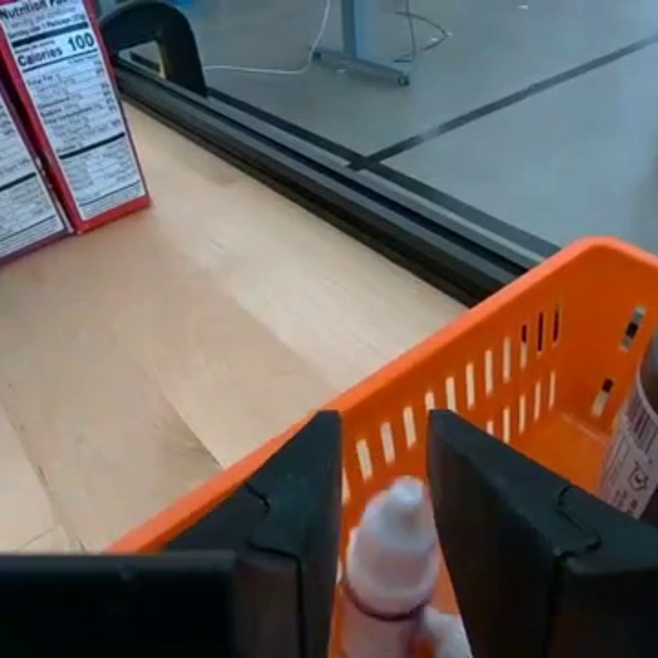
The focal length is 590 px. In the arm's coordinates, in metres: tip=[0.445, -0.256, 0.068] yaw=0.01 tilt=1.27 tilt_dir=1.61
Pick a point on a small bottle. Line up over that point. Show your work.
Small bottle: at (392, 556)
Going straight down, the gripper lands at: (390, 607)
Gap right in the picture ≈ 0.000 m
Gap up in the picture ≈ -0.018 m (measured parallel to the ground, though from here the point appears above the landing spot)
Picture right, in the arm's axes = (cos(yaw), sin(yaw)) = (cos(0.01), sin(0.01)) = (1.000, 0.010)
Picture up, in the arm's axes = (-sin(yaw), cos(yaw)) = (-0.010, 1.000)
Move = gap right · picture right + gap up · picture up = 0.000 · (1.000, 0.010) + (-0.018) · (-0.010, 1.000) = (0.000, -0.018) m
Goal = tip + move = (0.445, -0.256) + (0.000, -0.018) = (0.445, -0.274) m
Length of the move = √(0.000² + (-0.018)²) = 0.018 m
Lined up before moving (within 0.02 m)? 0.018 < 0.02, so yes
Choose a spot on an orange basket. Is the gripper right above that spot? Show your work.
Orange basket: at (530, 364)
Going straight down, the gripper lands at: (390, 607)
Gap right in the picture ≈ 0.043 m
Gap up in the picture ≈ 0.047 m
Picture right, in the arm's axes = (cos(yaw), sin(yaw)) = (cos(0.01), sin(0.01)) = (1.000, 0.010)
Picture up, in the arm's axes = (-sin(yaw), cos(yaw)) = (-0.010, 1.000)
Move = gap right · picture right + gap up · picture up = 0.043 · (1.000, 0.010) + 0.047 · (-0.010, 1.000) = (0.043, 0.047) m
Goal = tip + move = (0.445, -0.256) + (0.043, 0.047) = (0.488, -0.209) m
Length of the move = √(0.043² + 0.047²) = 0.064 m
Lined up (within 0.02 m)? 0.064 ≥ 0.02, so no
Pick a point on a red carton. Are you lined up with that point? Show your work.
Red carton: at (42, 30)
Going straight down, the gripper lands at: (390, 607)
Gap right in the picture ≈ -0.124 m
Gap up in the picture ≈ 0.190 m
Picture right, in the arm's axes = (cos(yaw), sin(yaw)) = (cos(0.01), sin(0.01)) = (1.000, 0.010)
Picture up, in the arm's axes = (-sin(yaw), cos(yaw)) = (-0.010, 1.000)
Move = gap right · picture right + gap up · picture up = -0.124 · (1.000, 0.010) + 0.190 · (-0.010, 1.000) = (-0.126, 0.189) m
Goal = tip + move = (0.445, -0.256) + (-0.126, 0.189) = (0.319, -0.067) m
Length of the move = √((-0.126)² + 0.189²) = 0.227 m
Lined up (within 0.02 m)? 0.227 ≥ 0.02, so no
